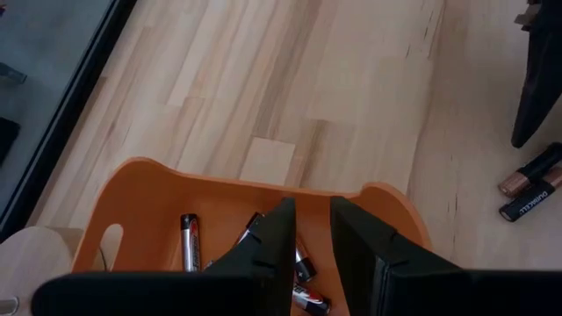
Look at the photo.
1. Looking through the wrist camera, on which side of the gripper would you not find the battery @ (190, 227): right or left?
Right
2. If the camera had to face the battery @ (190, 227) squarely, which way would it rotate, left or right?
Left
